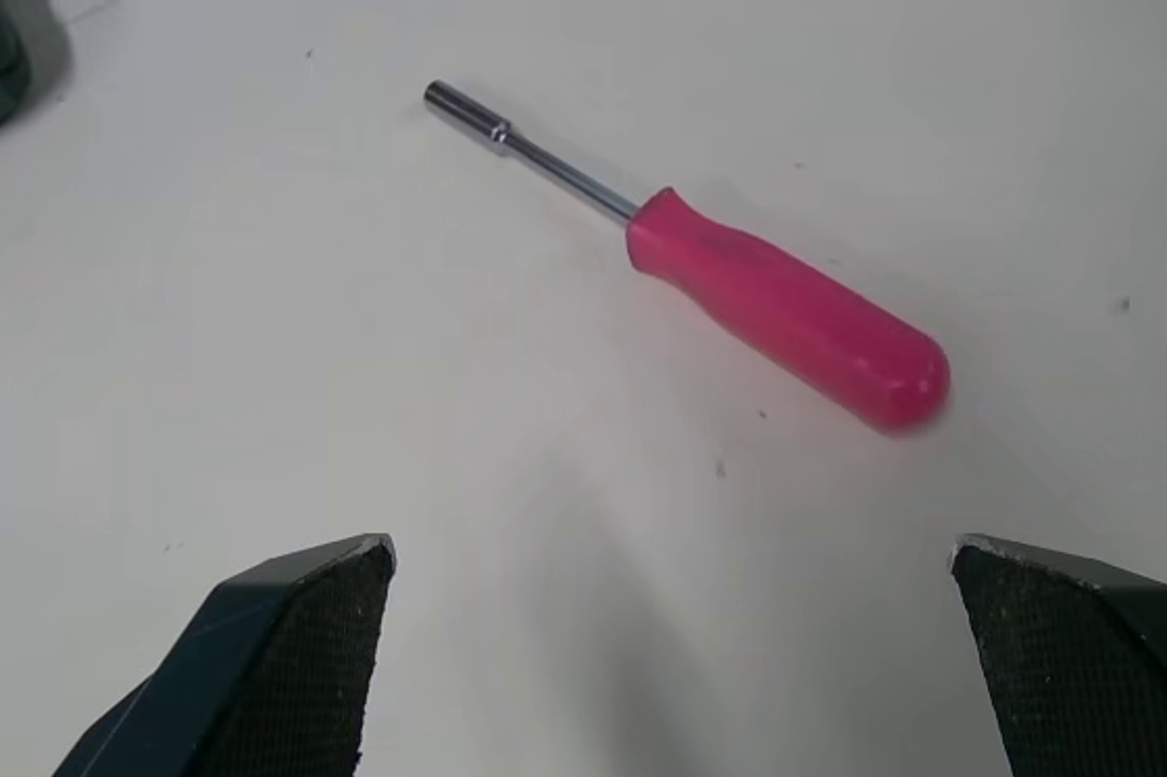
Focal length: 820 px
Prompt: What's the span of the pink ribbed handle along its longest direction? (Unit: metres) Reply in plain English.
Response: Measured end to end, the pink ribbed handle is approximately 0.083 metres.

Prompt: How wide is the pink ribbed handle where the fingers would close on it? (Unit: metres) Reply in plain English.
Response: Width-wise, the pink ribbed handle comes in at 0.021 metres.

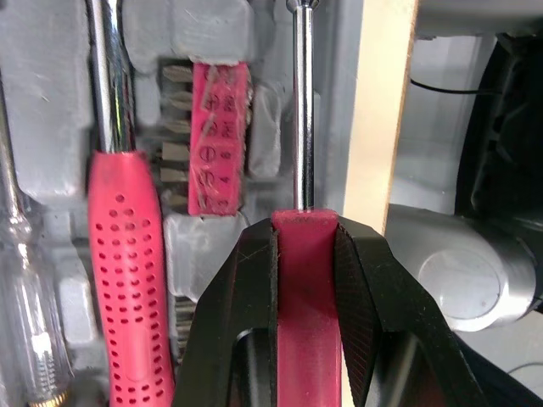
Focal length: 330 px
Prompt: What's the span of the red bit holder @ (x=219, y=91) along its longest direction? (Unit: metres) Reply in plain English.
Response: Measured end to end, the red bit holder @ (x=219, y=91) is approximately 0.046 metres.

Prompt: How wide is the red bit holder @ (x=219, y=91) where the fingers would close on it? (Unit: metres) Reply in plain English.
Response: Width-wise, the red bit holder @ (x=219, y=91) comes in at 0.016 metres.

